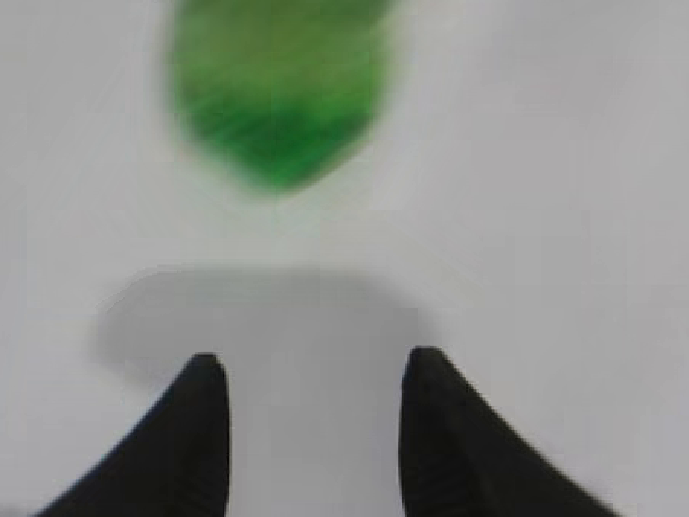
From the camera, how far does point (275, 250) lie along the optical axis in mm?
186

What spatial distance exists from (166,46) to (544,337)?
12.7 centimetres

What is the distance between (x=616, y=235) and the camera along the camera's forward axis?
0.666 ft

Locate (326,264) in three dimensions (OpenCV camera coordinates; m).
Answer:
(-0.004, 0.002, 0.187)

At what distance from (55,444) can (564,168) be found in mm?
148

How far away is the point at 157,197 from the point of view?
0.615 ft

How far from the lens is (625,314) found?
194 millimetres

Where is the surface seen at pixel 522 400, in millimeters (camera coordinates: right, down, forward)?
(42, 34, 181)

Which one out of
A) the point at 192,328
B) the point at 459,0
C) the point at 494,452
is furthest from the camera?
the point at 459,0

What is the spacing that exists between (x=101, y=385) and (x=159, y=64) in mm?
89

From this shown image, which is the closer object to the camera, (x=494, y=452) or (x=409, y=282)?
(x=494, y=452)

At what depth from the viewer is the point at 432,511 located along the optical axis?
0.321ft

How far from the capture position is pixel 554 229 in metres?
0.20

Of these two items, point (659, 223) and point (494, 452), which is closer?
point (494, 452)

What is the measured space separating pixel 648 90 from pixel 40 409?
0.614ft

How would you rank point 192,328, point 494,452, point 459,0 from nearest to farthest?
point 494,452 → point 192,328 → point 459,0

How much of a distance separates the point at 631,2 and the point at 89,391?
19.6 centimetres

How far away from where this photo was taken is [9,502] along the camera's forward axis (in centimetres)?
15.6

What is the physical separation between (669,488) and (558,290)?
0.05 m

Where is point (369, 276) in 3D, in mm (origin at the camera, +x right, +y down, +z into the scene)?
(6, 5, 187)

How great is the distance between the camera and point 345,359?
17.8 centimetres

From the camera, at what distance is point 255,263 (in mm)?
184
